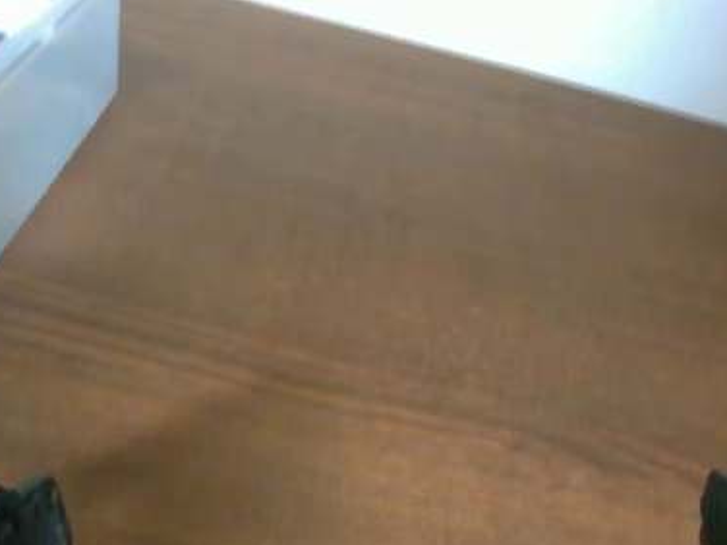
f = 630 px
the spot at column 219, row 10 camera range = 54.6 centimetres
the spot at column 161, row 538 depth value = 22.1 centimetres
point-to-point distance the spot at column 472, row 499–the spot at column 37, row 516 = 20.2 centimetres
depth of the spot at column 352, row 335 = 30.9 centimetres
3D distance between the spot at column 550, row 194 and the spot at column 203, row 391 = 28.7 centimetres
